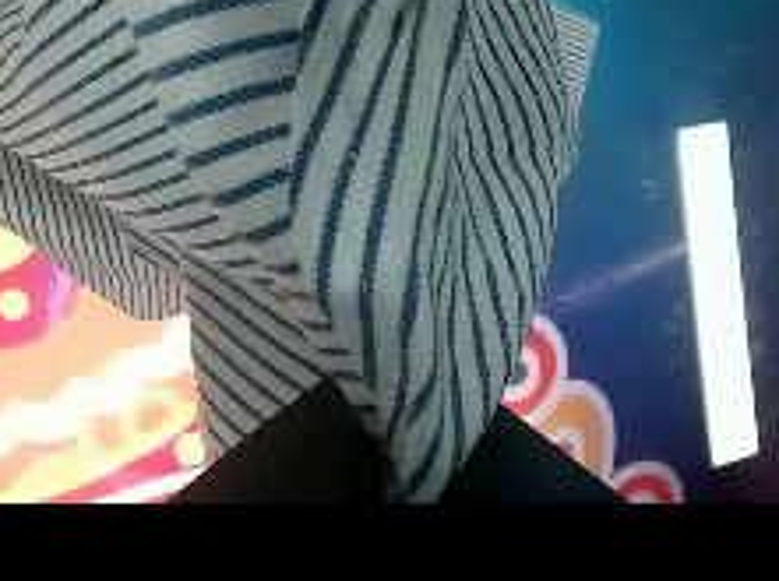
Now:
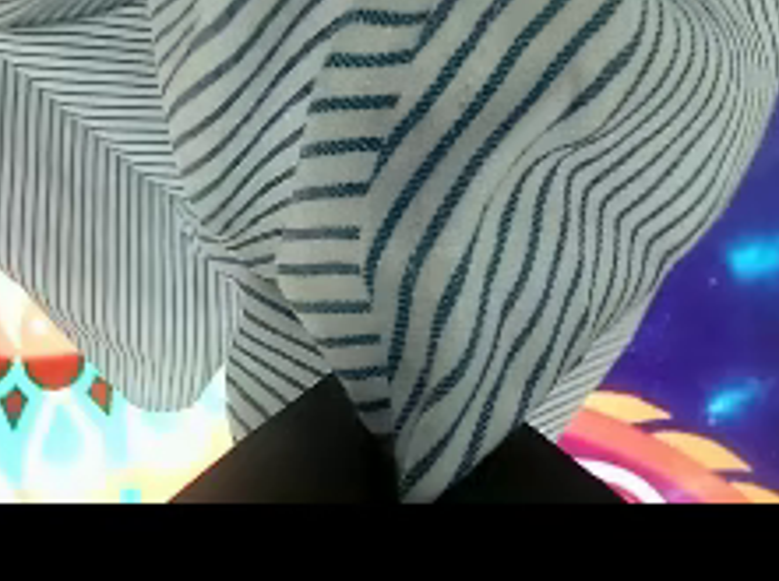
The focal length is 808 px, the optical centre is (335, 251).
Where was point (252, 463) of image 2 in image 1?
on the gripper
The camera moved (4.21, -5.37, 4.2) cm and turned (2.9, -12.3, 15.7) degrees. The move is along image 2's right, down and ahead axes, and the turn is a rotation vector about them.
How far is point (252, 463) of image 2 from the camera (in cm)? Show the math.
In image 1: it moves with the camera, so can't triangulate
Estimated depth ≈ 10.9 cm
